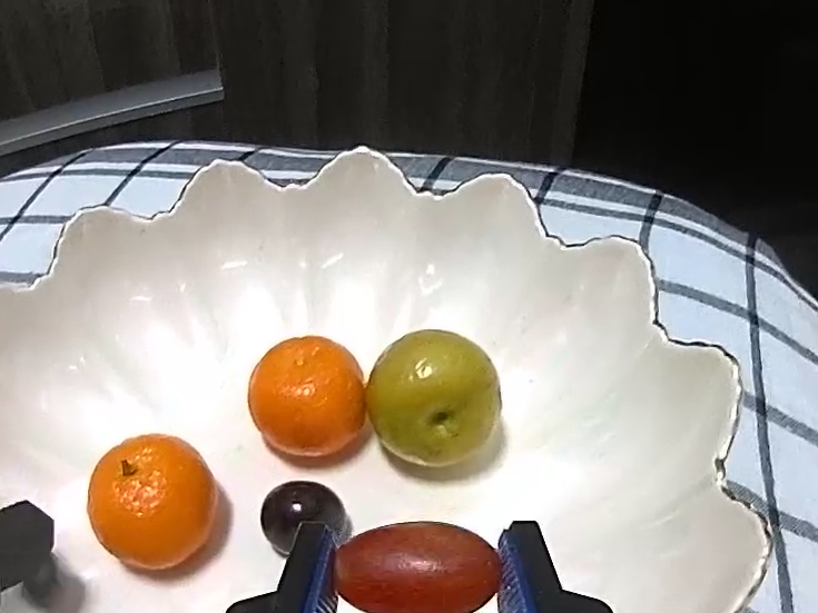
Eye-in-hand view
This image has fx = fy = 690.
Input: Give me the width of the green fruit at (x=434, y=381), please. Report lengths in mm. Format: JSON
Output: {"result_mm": 45}
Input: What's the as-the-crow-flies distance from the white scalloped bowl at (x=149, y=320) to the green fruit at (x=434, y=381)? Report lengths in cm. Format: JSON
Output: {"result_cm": 13.1}
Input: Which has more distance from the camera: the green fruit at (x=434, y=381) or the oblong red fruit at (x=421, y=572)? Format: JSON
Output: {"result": "green fruit"}
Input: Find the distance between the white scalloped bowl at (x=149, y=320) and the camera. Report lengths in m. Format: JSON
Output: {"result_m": 0.275}
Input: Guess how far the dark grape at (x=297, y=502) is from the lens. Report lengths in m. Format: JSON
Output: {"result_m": 0.215}
